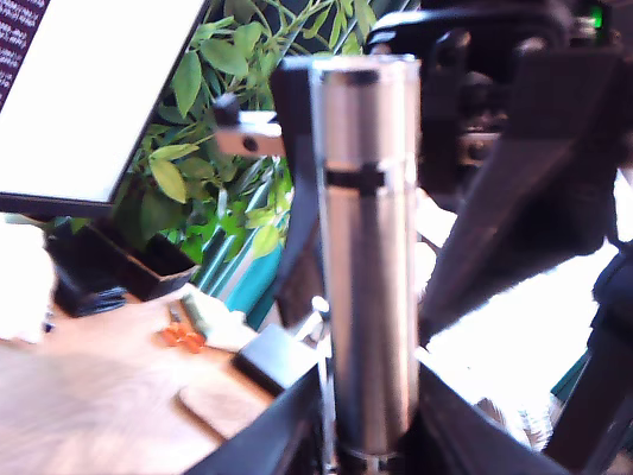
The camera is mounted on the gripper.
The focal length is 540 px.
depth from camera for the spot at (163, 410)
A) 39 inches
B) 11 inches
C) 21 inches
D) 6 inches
C) 21 inches
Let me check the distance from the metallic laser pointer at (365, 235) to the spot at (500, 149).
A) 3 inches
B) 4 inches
B) 4 inches
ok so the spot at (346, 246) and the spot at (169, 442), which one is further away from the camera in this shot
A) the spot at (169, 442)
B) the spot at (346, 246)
A) the spot at (169, 442)
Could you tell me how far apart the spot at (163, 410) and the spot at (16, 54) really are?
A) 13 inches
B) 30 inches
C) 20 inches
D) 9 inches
A) 13 inches
